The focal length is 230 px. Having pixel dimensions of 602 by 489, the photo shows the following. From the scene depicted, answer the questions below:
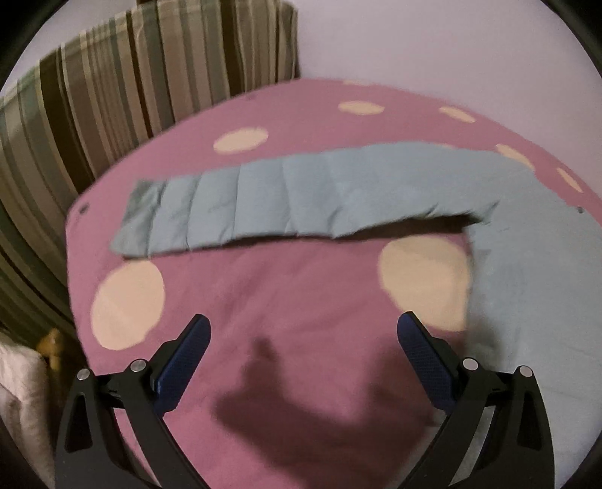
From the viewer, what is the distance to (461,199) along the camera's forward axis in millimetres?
190

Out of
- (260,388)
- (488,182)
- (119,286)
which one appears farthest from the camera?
(488,182)

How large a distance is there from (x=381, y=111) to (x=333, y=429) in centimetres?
53.8

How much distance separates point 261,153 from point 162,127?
0.433m

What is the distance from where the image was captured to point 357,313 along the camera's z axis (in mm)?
153

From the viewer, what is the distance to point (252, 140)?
35.1 cm

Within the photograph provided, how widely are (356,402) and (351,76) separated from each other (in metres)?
0.951

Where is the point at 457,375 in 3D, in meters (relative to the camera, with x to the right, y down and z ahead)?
(0.052, 0.042, 0.057)

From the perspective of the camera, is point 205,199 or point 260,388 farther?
point 205,199

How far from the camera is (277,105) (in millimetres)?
477

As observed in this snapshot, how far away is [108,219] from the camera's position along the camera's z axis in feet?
0.855

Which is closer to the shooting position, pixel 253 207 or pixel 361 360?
pixel 361 360

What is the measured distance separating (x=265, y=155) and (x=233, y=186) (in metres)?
0.104

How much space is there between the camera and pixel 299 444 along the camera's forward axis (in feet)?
0.321

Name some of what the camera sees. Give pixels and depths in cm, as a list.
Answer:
- light blue garment (285, 199): 21.7 cm

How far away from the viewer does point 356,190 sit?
0.220 metres

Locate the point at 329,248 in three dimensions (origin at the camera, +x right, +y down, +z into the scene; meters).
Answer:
(0.023, -0.002, 0.192)

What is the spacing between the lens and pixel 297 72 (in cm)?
78.7
